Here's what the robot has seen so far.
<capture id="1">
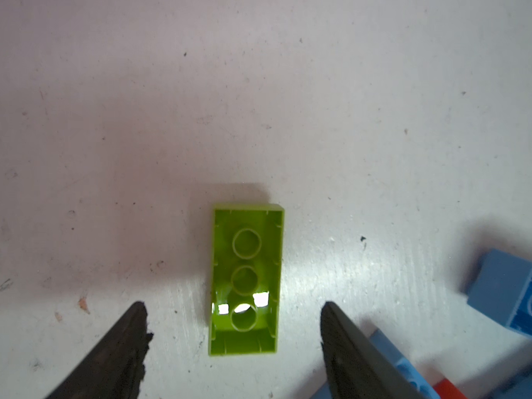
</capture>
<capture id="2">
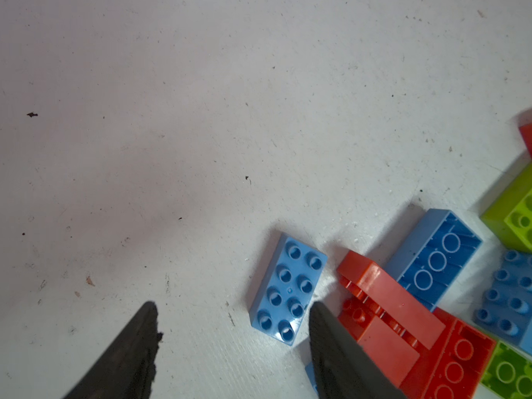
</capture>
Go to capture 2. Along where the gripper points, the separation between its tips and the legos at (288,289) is 6.7cm.
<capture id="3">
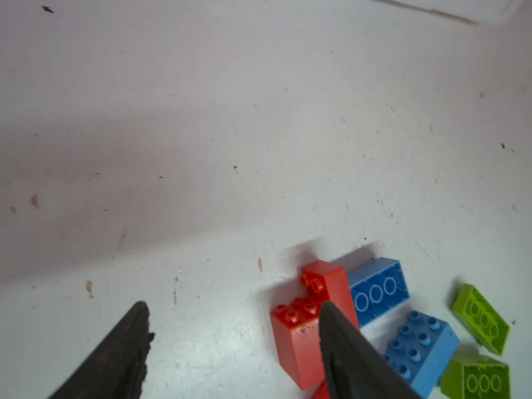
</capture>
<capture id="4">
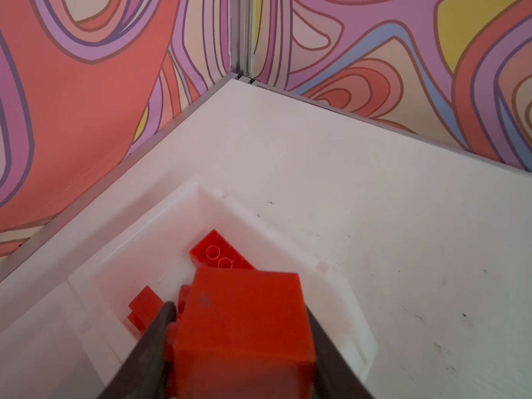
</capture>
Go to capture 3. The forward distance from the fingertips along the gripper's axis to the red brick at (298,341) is 4.9cm.
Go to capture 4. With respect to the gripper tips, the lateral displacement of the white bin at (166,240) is 5.6cm left.
